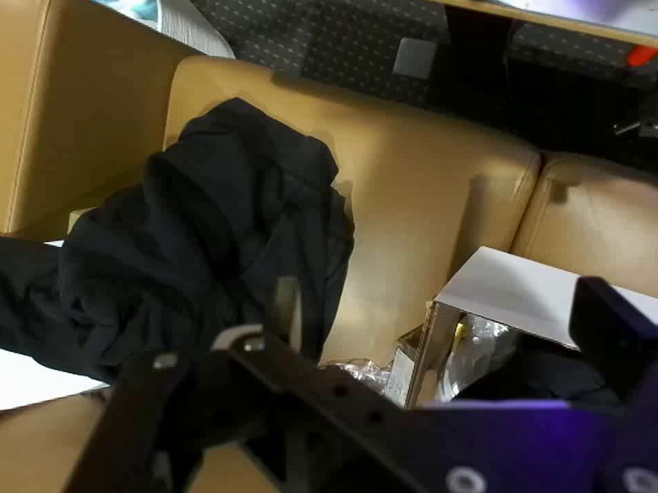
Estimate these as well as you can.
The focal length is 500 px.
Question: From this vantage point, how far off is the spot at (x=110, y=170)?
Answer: 746 millimeters

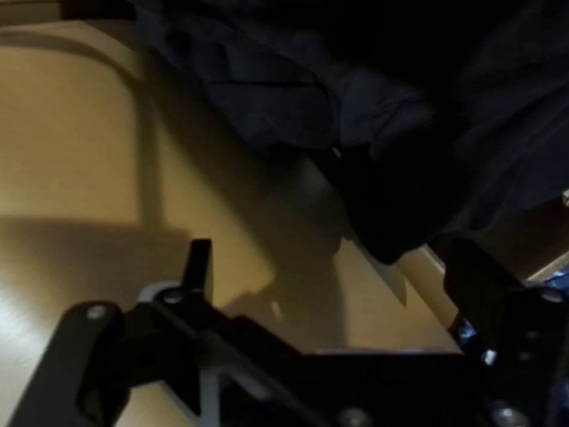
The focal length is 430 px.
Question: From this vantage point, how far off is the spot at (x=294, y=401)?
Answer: 73 millimeters

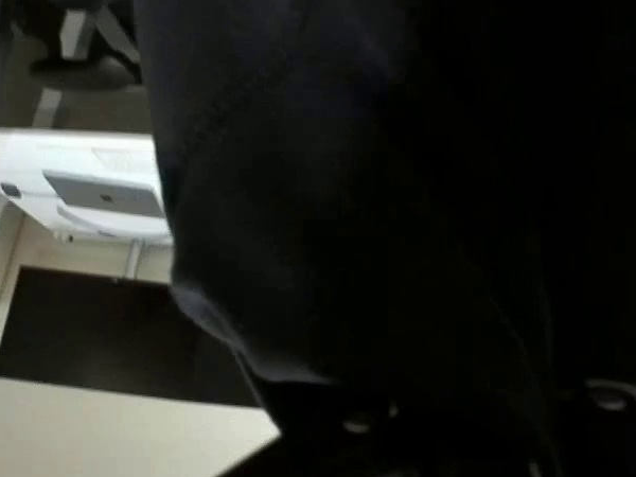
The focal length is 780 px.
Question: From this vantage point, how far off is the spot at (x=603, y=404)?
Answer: 125 millimeters

